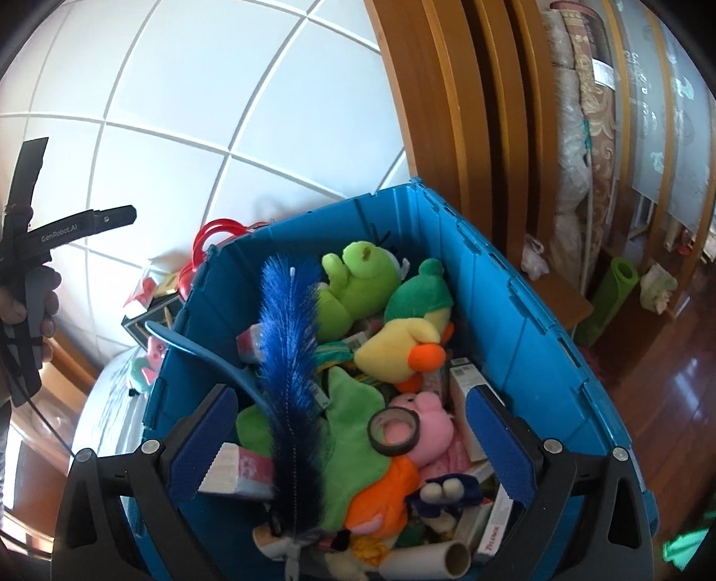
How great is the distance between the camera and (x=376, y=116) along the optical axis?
636 mm

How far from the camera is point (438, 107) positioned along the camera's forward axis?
1.787 ft

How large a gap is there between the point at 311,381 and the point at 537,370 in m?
0.210

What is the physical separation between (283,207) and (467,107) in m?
0.551

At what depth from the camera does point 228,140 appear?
58.1 cm

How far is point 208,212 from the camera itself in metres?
0.678

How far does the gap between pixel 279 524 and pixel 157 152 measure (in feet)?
2.745

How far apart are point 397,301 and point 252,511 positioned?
0.363 metres

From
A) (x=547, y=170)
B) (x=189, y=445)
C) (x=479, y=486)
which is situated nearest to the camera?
(x=189, y=445)

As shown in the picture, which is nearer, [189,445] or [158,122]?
[189,445]

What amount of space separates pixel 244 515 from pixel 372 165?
0.814 m

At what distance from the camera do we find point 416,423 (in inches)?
10.31

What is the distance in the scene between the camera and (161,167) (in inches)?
22.02

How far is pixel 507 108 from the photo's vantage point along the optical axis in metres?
0.526

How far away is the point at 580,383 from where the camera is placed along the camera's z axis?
5.61 inches

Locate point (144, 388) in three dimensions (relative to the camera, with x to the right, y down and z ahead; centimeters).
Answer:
(-64.6, 28.7, 62.0)

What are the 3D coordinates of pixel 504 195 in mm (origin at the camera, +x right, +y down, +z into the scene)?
(430, -285, 704)

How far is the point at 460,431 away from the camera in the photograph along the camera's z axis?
0.288m

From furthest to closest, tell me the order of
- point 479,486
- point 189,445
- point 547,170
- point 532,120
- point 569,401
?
point 547,170 > point 532,120 > point 479,486 > point 569,401 > point 189,445

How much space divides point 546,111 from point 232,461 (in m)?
0.996

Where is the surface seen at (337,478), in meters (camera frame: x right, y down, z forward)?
(-0.020, 0.192, 0.237)

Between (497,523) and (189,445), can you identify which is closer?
(189,445)

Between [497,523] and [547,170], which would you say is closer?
[497,523]
